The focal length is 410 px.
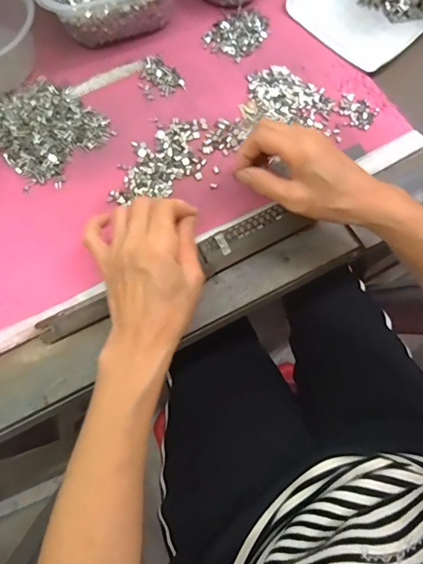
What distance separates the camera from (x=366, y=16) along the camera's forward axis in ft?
1.61

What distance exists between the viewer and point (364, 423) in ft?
1.64

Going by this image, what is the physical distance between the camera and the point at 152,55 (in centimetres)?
45.4

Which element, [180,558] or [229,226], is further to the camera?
[180,558]

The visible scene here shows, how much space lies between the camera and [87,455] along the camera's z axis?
0.977ft

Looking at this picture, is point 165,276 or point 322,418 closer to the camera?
point 165,276

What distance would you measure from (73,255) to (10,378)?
119 millimetres

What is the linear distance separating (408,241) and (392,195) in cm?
3.9

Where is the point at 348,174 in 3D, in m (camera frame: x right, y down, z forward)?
(0.109, -0.086, 0.327)

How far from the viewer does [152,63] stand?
0.45 metres

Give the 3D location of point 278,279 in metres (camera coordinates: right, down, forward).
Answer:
(0.065, -0.004, 0.405)

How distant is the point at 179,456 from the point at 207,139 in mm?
396

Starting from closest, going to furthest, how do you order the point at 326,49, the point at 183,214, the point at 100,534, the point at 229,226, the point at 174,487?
the point at 100,534 < the point at 183,214 < the point at 229,226 < the point at 326,49 < the point at 174,487

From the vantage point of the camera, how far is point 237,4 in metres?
0.47

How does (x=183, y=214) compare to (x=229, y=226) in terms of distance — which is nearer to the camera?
(x=183, y=214)

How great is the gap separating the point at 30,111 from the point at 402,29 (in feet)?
1.45

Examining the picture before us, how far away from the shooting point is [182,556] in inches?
19.34

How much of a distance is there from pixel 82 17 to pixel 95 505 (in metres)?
0.44

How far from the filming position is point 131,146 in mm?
418

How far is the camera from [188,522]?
515 mm

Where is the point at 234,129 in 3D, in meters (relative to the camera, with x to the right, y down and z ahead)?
(0.025, -0.163, 0.429)

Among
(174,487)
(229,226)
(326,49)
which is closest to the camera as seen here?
(229,226)

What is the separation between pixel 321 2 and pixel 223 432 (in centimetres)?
56.4
